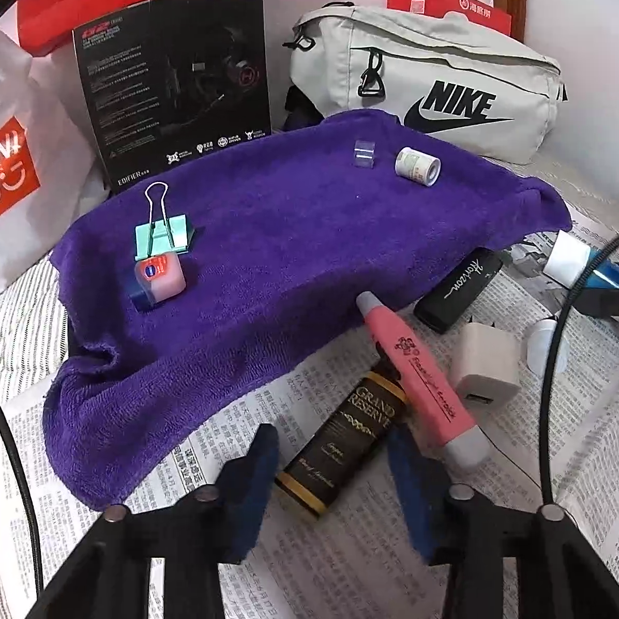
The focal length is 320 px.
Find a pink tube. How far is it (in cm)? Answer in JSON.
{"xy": [434, 397], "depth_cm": 11.4}
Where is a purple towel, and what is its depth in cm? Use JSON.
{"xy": [301, 229], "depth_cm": 20.1}
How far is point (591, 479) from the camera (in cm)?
9.9
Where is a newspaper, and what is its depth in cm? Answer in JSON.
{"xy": [342, 589], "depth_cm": 8.9}
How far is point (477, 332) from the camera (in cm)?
12.6
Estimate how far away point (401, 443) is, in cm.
10.1
